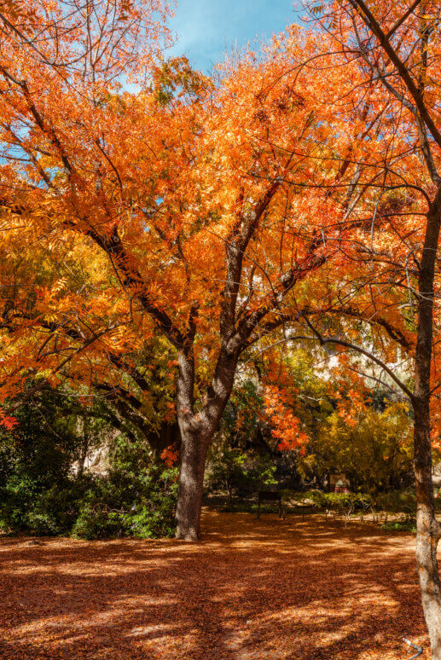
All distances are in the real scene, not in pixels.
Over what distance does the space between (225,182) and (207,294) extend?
1964 millimetres

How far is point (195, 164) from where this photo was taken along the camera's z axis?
9.71 m

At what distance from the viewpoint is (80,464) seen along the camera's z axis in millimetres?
10415

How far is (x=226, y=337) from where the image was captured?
904 cm

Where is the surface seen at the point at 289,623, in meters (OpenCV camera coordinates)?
(0.68, 2.89, 4.96)

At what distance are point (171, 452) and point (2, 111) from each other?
7.43 m

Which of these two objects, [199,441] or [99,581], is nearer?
[99,581]

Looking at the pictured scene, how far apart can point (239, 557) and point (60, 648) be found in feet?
15.2

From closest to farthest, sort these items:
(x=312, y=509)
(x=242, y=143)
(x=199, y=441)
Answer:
(x=242, y=143)
(x=199, y=441)
(x=312, y=509)

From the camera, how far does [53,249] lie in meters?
9.44

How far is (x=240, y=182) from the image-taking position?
7998 mm

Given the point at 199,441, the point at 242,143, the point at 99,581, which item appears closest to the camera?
the point at 99,581

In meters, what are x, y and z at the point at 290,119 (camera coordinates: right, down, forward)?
(1.07, -3.24, 7.38)

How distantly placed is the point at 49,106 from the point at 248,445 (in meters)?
12.6

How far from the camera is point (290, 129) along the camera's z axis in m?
7.37

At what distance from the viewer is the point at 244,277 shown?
31.0ft

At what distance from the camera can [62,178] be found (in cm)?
887

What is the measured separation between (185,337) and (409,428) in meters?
6.71

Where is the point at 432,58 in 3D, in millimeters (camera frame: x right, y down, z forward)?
(1983, -2554, 4526)

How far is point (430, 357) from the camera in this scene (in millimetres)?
3827

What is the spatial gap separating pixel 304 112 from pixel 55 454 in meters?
7.98

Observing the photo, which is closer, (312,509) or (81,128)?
(81,128)
